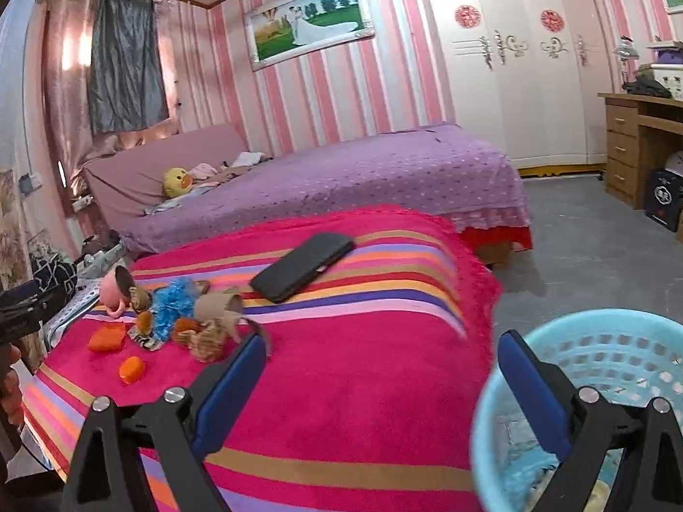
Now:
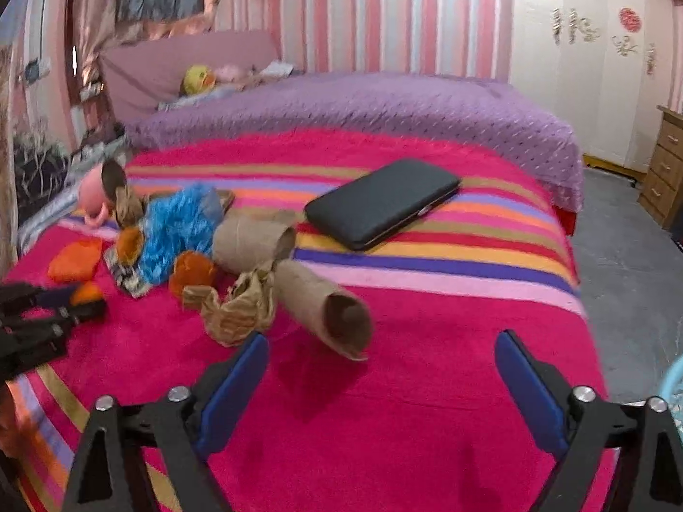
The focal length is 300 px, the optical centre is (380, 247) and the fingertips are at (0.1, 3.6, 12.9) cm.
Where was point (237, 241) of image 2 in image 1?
[206, 307]
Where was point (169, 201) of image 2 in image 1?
[166, 290]
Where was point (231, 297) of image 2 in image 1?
[200, 332]
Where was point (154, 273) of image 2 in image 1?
[163, 333]
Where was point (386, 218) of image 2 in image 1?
[295, 279]
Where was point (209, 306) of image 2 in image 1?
[191, 340]
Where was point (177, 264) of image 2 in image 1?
[176, 326]
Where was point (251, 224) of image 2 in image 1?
[213, 296]
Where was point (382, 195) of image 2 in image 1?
[296, 264]
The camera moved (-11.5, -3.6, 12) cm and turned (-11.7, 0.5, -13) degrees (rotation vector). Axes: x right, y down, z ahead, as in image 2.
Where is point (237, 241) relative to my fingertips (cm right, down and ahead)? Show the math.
Match in image 1: (206, 307)
Lens distortion: too large to triangulate
Depth by eye ≈ 19.4 cm
Right of the camera ≈ -10.1 cm
Down from the camera ≈ -0.4 cm
From the fingertips = (right, down, depth) − fingertips = (-10.1, -0.4, 19.4) − (0.1, 3.6, 12.9) = (-10.2, -4.0, 6.5) cm
Between the fingers? no
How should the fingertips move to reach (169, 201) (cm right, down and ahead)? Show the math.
Match in image 1: (166, 290)
Lens distortion: too large to triangulate
Depth by eye ≈ 20.1 cm
Right of the camera ≈ -17.5 cm
Down from the camera ≈ -3.8 cm
From the fingertips = (right, down, depth) − fingertips = (-17.5, -3.8, 20.1) − (0.1, 3.6, 12.9) = (-17.6, -7.4, 7.2) cm
Between the fingers? no
